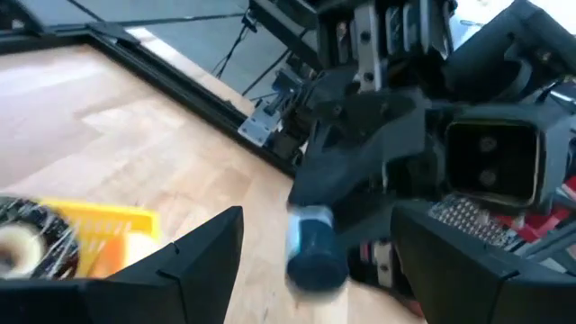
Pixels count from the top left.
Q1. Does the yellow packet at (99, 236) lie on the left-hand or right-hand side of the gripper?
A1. left

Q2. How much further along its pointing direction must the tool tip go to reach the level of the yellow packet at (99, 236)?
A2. 9.9 cm

